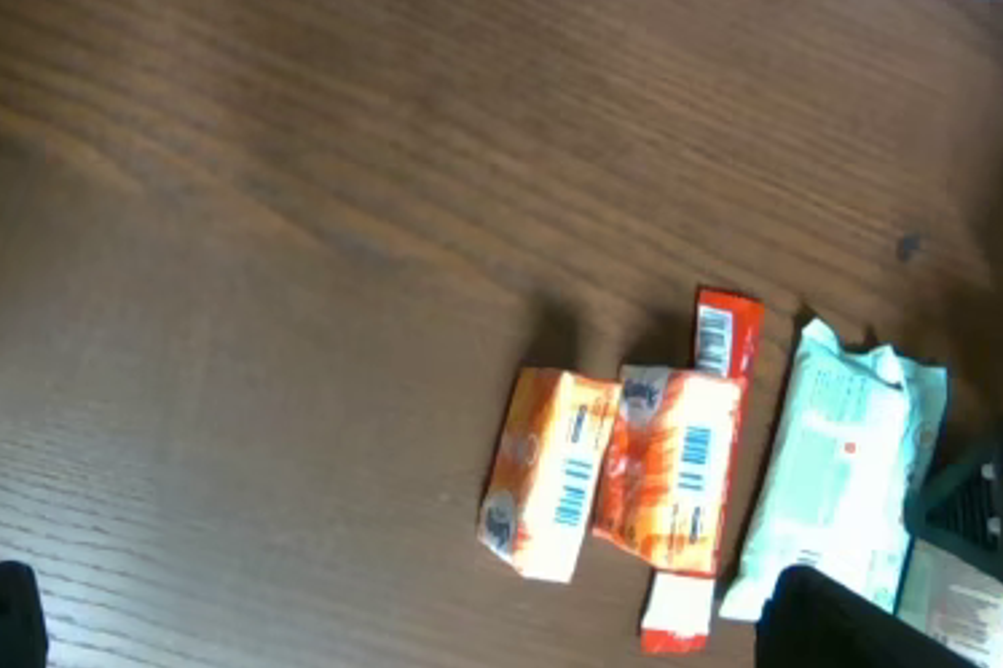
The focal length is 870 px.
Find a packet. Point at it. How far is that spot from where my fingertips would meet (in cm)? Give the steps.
Where the fingertips would meet: at (386, 613), depth ≈ 9.5 cm
Packet: at (559, 425), depth ≈ 31.3 cm
Forward = object depth − fingertip depth = 31.3 − 9.5 = 21.8 cm
Right of the fingertips ≈ 6.0 cm
Down from the fingertips ≈ 0.9 cm
Distance = √(forward² + right² + down²) = √(21.8² + 6.0² + 0.9²) = 22.6 cm
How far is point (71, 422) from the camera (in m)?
0.327
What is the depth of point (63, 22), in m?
0.330
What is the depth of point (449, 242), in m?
0.361
